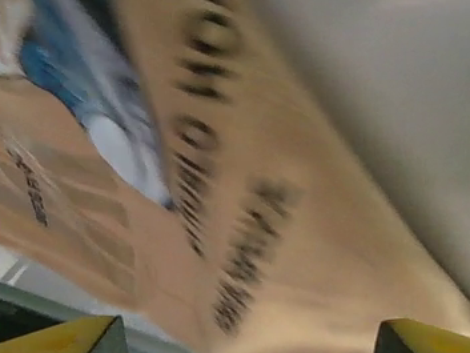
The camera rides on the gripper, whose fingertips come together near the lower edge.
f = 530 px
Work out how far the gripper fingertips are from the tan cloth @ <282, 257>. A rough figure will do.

0.04 m

